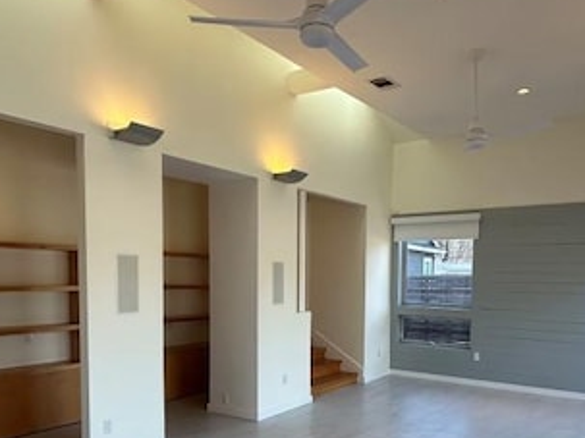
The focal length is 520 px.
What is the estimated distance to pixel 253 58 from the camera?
229 inches

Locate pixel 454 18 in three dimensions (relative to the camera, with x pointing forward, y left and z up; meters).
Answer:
(4.14, -1.22, 1.44)

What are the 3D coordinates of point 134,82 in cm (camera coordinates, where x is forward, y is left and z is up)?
(453, 128, 106)

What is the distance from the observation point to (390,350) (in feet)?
26.7

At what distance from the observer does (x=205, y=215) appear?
7.57 metres

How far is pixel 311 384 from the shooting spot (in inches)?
268

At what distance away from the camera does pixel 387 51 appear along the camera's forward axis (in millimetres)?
4721

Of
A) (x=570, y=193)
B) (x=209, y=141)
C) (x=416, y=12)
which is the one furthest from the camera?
(x=570, y=193)

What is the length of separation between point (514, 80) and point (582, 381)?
3.98 metres

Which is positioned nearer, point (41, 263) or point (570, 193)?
point (41, 263)

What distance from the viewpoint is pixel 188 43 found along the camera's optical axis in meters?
5.05

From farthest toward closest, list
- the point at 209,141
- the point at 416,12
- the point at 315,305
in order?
the point at 315,305 > the point at 209,141 > the point at 416,12

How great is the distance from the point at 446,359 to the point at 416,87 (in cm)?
415

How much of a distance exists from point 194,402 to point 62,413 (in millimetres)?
1622

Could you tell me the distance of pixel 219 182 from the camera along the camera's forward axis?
19.7 ft

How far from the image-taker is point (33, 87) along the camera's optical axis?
3.85m

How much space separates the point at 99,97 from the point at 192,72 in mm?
1059

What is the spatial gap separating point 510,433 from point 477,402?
1322 mm

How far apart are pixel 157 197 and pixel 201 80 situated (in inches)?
49.7

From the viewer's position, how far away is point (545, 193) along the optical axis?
6999mm

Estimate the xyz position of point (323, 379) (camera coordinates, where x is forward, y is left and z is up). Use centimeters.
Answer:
(733, -47, -240)

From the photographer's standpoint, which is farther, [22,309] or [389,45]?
[22,309]
